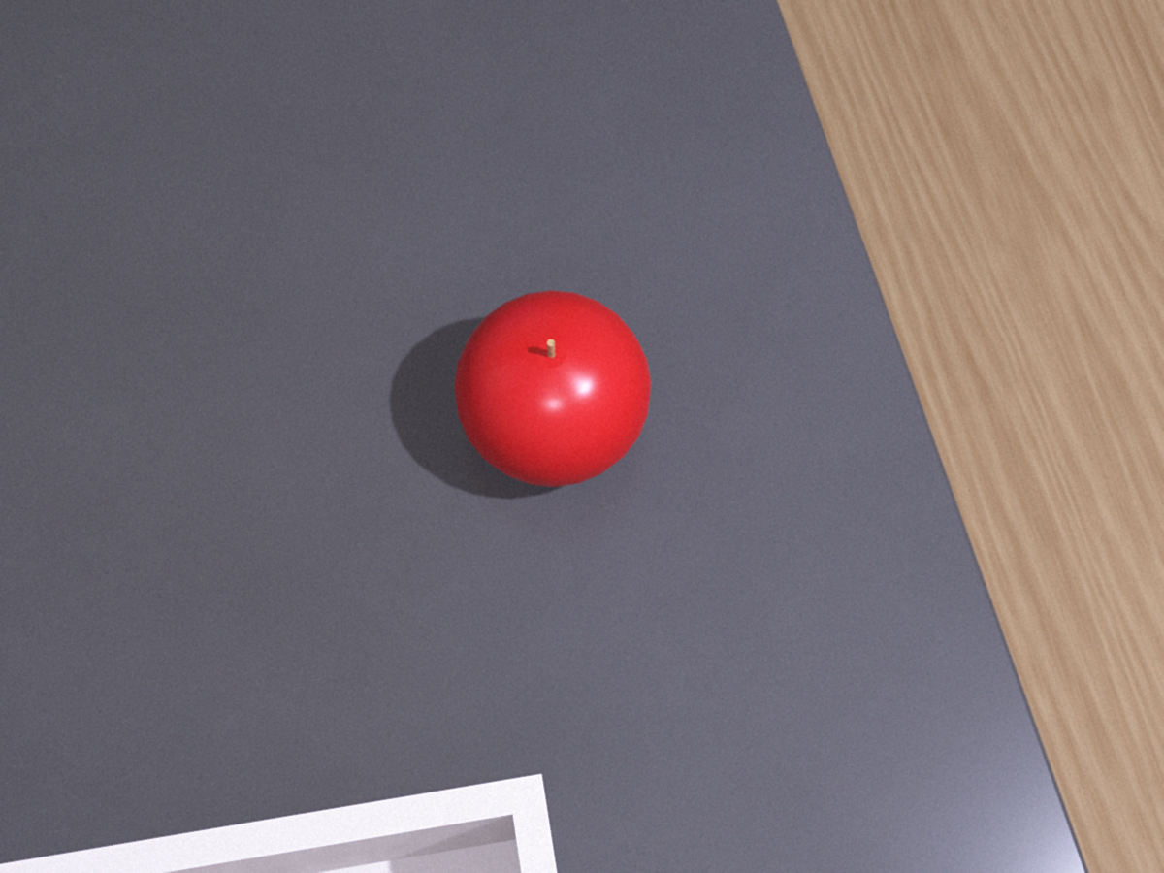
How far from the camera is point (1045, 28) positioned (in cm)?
148.3

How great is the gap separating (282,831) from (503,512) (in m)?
0.155

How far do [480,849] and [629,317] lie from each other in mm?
204

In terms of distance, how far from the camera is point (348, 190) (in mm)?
642

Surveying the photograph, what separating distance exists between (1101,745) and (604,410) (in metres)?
0.854

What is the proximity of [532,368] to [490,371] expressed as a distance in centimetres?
1.5

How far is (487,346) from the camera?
21.95 inches

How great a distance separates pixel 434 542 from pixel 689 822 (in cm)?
13.4

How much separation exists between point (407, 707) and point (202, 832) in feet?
0.342

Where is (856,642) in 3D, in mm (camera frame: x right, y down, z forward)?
(98, 73, 582)

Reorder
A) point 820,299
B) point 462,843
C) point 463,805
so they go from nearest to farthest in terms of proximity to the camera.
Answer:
1. point 463,805
2. point 462,843
3. point 820,299

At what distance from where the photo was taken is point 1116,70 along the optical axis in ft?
4.819

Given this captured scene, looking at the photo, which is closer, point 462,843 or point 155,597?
point 462,843

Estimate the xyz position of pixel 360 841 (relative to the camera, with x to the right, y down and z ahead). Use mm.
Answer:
(-66, 121, 490)

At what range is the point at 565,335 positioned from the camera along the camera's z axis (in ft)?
1.814

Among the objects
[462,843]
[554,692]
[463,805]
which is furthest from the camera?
[554,692]

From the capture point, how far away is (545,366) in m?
0.548

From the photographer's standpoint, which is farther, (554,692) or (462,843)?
(554,692)

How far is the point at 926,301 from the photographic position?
1.393m

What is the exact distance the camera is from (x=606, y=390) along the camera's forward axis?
1.809 ft

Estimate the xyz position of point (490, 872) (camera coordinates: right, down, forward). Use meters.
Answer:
(-0.031, 0.147, 0.553)

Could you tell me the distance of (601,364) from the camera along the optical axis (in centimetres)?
55.2
